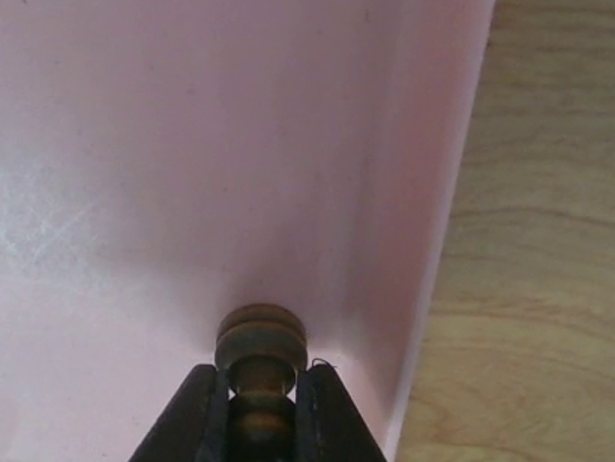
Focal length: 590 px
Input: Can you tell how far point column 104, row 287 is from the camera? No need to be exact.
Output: 10 centimeters.
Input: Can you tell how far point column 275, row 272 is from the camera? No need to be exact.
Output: 10 centimeters.
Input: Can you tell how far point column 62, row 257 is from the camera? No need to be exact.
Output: 9 centimeters.
